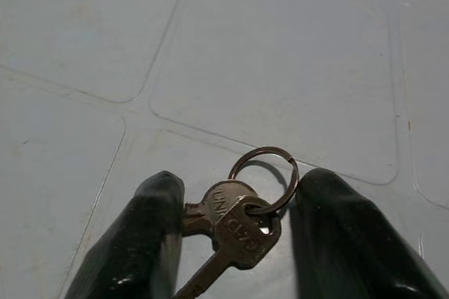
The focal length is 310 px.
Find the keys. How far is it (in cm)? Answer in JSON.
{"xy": [233, 224], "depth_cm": 10.2}
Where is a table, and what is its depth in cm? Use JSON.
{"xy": [276, 67], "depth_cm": 14.2}
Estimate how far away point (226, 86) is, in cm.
13.8
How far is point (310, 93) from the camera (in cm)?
13.5
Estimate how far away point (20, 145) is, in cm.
12.3
